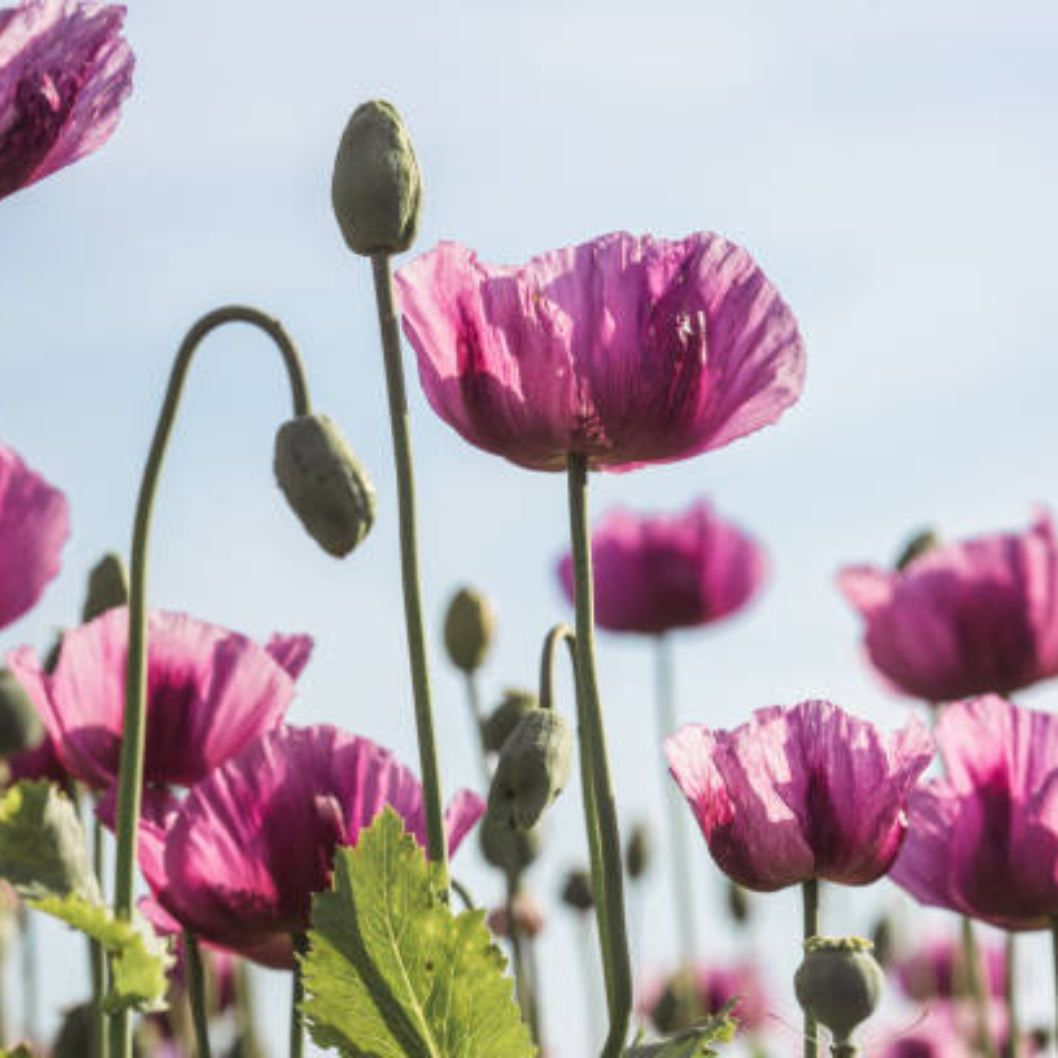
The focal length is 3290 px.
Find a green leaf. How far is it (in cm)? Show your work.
Pixel: (76, 890)
Opposite edges: (3, 797), (159, 1010)
Size in pixels = sqrt((159 - 3)**2 + (1010 - 797)**2) = 264 px
Actual size ~ 5.4 cm
Distance from the camera = focal length * actual size / size in pixels = 3290 * 5.4 / 264 = 67.3 cm
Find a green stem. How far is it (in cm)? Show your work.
Pixel: (408, 553)
Opposite edges: (382, 252), (444, 895)
Size in pixels = sqrt((444 - 382)**2 + (895 - 252)**2) = 646 px
Actual size ~ 13.5 cm
Distance from the camera = focal length * actual size / size in pixels = 3290 * 13.5 / 646 = 68.8 cm
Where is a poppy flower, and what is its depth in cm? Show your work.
Pixel: (605, 351)
Opposite edges: (413, 346), (802, 356)
Size in pixels = sqrt((802 - 413)**2 + (356 - 346)**2) = 389 px
Actual size ~ 8.3 cm
Distance from the camera = focal length * actual size / size in pixels = 3290 * 8.3 / 389 = 70.2 cm
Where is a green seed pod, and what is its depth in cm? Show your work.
Pixel: (377, 182)
Opposite edges: (374, 99), (379, 252)
Size in pixels = sqrt((379 - 374)**2 + (252 - 99)**2) = 153 px
Actual size ~ 3.2 cm
Distance from the camera = focal length * actual size / size in pixels = 3290 * 3.2 / 153 = 68.8 cm
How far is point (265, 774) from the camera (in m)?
0.695
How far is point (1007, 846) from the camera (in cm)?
76.3
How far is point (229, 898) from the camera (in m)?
0.693
